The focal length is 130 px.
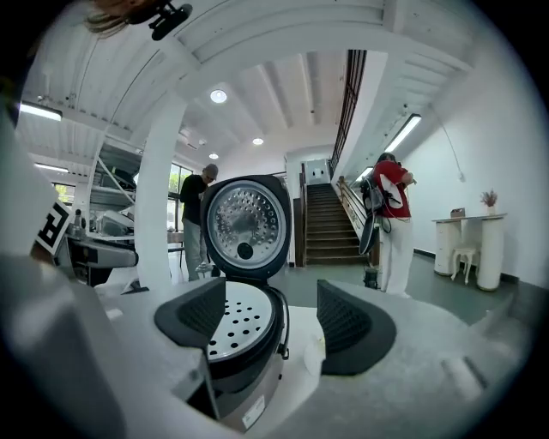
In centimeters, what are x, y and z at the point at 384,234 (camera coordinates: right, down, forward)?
(119.1, 19.8, 110.4)

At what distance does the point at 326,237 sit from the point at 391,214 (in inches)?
77.67

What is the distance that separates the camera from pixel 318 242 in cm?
276.7

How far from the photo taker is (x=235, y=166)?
6.327m

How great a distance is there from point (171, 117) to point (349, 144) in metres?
3.285

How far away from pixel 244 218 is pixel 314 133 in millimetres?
6598

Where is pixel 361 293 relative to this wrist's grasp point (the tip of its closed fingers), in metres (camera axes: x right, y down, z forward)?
(0.055, -0.011, -0.051)

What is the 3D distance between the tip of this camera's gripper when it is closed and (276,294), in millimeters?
207

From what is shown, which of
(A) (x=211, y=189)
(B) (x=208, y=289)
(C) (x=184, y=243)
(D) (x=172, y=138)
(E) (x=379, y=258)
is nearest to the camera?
(B) (x=208, y=289)

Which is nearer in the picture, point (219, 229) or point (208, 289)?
point (208, 289)

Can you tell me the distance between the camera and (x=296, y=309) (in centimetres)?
45.1

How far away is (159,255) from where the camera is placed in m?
0.898

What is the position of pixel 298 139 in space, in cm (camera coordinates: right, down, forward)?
(127.5, -359.1, 548.9)

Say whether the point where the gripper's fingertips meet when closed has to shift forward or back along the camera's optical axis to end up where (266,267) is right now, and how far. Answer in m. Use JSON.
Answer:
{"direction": "forward", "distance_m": 0.200}

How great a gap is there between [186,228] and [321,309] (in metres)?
1.621

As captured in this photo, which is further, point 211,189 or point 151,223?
point 151,223

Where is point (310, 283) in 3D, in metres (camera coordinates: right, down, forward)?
(0.551, 0.952, 1.658)

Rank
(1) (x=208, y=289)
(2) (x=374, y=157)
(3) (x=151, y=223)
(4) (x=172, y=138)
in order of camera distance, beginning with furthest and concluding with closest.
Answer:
(2) (x=374, y=157)
(4) (x=172, y=138)
(3) (x=151, y=223)
(1) (x=208, y=289)

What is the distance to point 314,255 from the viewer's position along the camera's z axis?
246.8cm

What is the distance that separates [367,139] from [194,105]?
528.1 cm

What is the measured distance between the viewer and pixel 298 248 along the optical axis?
229.7 cm

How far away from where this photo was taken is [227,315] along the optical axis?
0.224m

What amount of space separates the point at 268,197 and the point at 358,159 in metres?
3.688

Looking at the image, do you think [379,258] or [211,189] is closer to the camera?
[211,189]

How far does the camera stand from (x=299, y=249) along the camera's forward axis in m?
2.293

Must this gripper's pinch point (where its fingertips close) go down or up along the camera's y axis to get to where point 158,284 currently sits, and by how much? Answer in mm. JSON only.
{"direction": "down", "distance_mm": 546}

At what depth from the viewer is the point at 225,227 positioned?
1.145 ft
